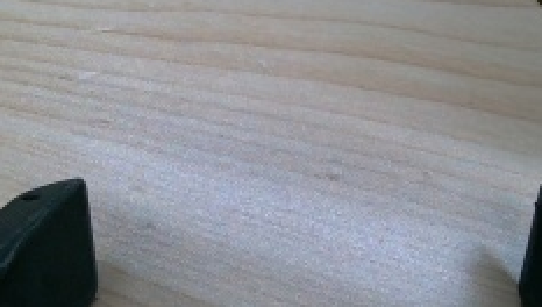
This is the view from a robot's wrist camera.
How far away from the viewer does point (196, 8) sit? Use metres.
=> 0.136
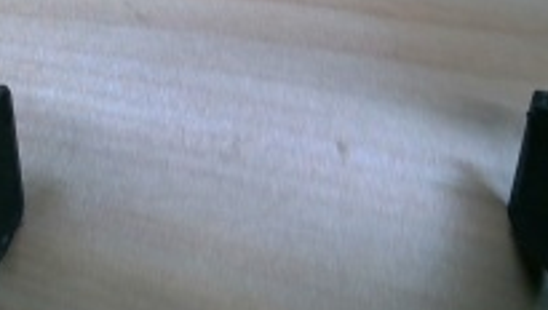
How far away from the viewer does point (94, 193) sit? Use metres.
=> 0.100
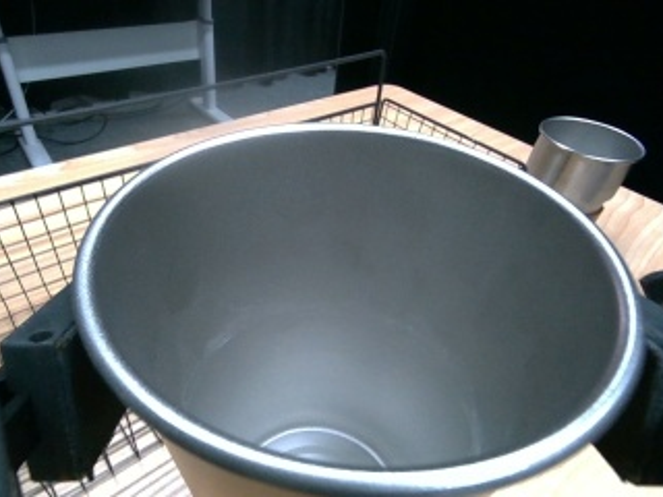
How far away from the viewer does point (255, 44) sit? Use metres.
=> 2.240
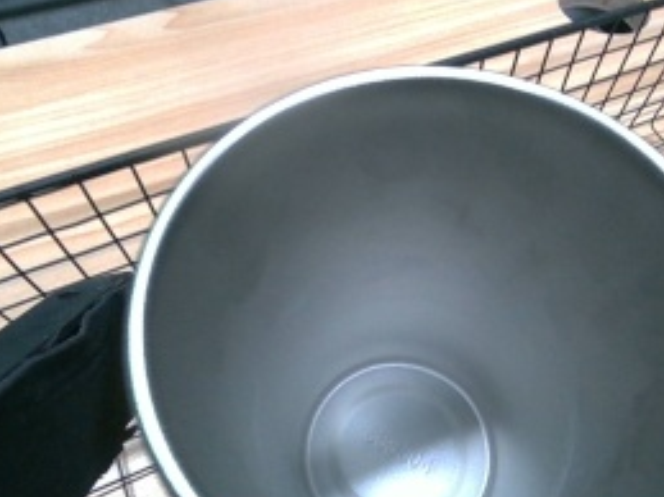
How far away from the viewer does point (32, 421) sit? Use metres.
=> 0.062
